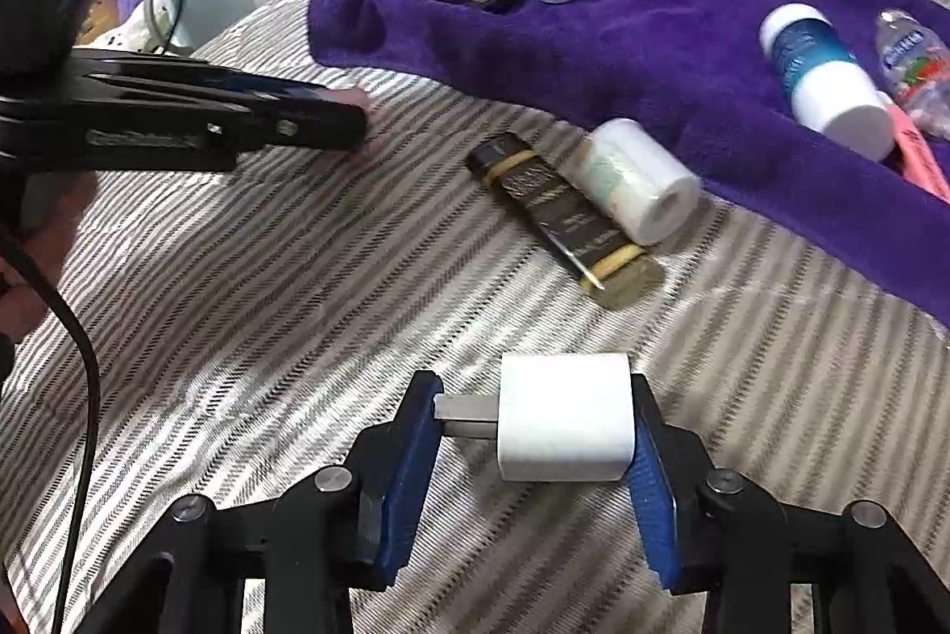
[request] Someone says the dark brown tube is farther from the camera than the white charger plug. Are they right?
[A] no [B] yes
[reply] B
[request] Panning which way, right or left, would be a mistake if you want the white roll centred in the shot?
[A] left [B] right
[reply] A
